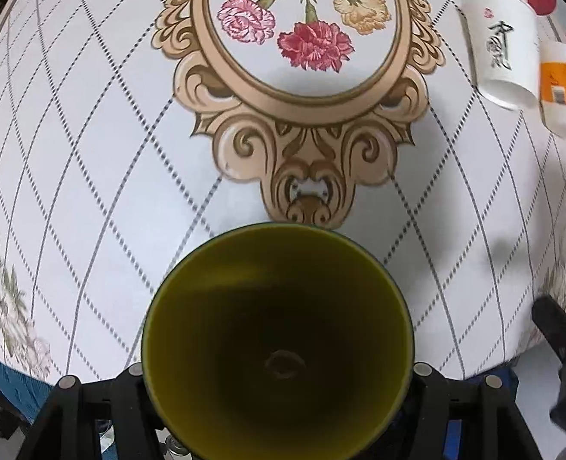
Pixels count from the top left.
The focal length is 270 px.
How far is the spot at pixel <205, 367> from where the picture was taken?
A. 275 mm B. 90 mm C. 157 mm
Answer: B
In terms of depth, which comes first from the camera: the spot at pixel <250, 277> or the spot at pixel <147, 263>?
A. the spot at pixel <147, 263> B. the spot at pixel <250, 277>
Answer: B
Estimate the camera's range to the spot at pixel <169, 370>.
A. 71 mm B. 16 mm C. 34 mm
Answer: A
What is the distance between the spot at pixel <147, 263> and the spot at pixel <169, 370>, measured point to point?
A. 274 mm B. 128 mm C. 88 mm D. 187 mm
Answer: C
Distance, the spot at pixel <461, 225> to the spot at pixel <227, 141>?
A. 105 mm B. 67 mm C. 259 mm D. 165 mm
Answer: D
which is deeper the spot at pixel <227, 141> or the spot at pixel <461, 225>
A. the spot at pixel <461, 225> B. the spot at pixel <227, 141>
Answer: A
